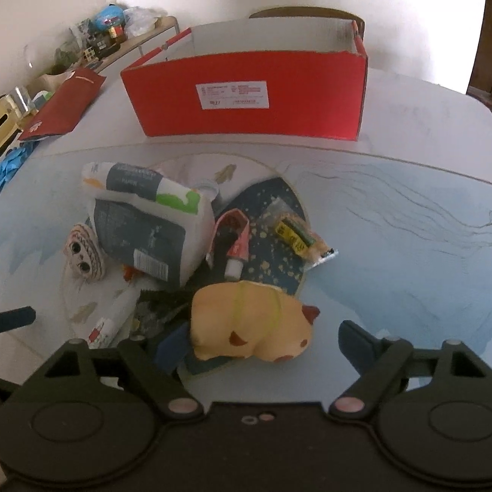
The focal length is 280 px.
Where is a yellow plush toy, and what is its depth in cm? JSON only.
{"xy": [251, 326], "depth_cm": 12.9}
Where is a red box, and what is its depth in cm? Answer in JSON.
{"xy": [251, 98], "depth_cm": 26.7}
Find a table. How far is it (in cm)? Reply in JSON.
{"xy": [425, 235], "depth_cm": 21.8}
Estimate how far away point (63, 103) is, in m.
0.425
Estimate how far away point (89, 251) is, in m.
0.204
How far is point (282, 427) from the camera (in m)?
0.050
